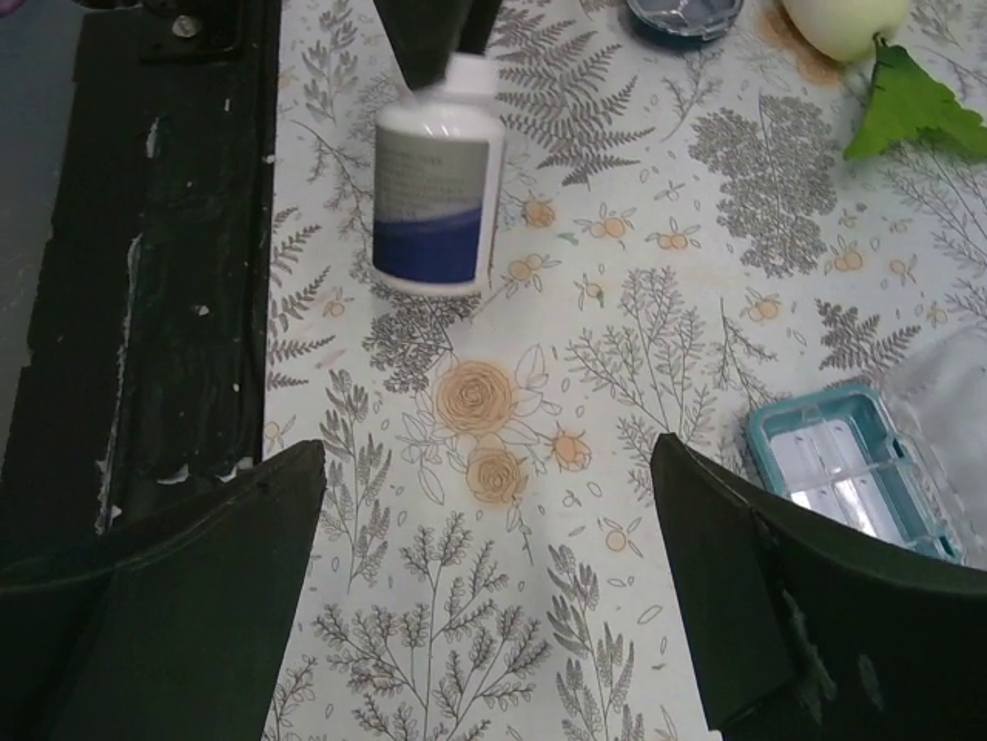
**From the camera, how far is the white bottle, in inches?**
8.3in

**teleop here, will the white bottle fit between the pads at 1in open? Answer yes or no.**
No

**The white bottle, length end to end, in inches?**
3.0in

